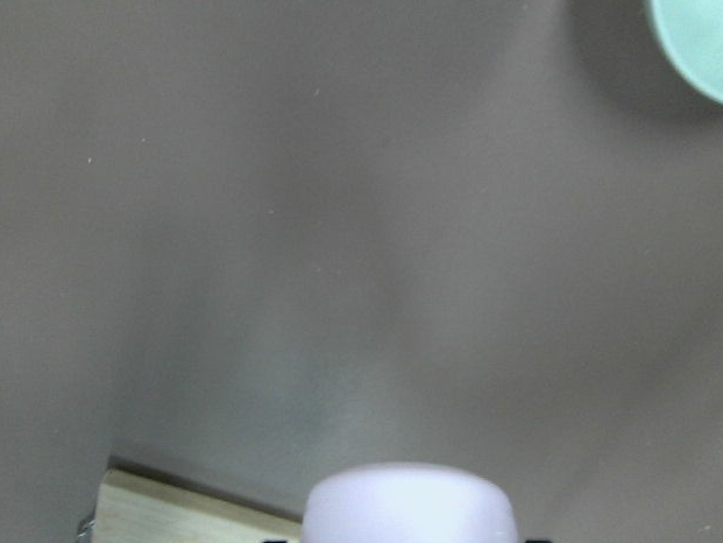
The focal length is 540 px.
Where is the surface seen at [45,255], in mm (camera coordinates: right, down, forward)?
(-217, -11, 369)

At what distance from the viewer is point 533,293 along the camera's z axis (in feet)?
1.153

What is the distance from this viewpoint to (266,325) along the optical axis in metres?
0.382

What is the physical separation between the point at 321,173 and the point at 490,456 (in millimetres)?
254

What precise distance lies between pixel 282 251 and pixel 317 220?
0.107 feet

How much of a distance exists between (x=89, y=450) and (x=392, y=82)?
386 mm

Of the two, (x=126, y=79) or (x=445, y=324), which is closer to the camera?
(x=126, y=79)

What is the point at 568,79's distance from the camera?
0.956 ft

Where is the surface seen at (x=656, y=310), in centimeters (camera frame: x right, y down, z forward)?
(19.1, 2.5, 35.0)

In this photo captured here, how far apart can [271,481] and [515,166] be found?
32.0 cm

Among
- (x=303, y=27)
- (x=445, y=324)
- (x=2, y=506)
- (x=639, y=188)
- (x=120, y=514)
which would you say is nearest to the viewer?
(x=303, y=27)

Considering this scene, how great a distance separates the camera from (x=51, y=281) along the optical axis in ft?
1.241

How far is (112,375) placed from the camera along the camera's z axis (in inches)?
16.29

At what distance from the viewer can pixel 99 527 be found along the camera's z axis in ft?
1.535

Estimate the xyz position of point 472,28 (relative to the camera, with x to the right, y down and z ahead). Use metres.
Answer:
(0.059, -0.129, 0.284)

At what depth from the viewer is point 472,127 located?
307 millimetres

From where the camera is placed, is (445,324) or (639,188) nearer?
(639,188)

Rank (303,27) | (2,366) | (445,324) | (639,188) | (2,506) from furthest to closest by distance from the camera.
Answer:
(2,506)
(2,366)
(445,324)
(639,188)
(303,27)

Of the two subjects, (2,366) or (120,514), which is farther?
(120,514)

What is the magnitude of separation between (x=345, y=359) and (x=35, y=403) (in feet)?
0.849

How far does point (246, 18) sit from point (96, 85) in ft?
0.328

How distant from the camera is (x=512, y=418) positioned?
0.400 m

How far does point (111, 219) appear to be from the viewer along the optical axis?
35.3 centimetres
